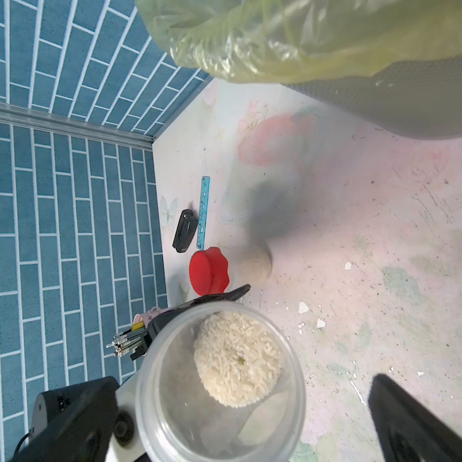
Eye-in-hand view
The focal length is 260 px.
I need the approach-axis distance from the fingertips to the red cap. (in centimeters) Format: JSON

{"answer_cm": 25.8}

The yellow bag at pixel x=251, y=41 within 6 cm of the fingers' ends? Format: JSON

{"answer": false}

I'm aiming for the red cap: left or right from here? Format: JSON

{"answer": "left"}

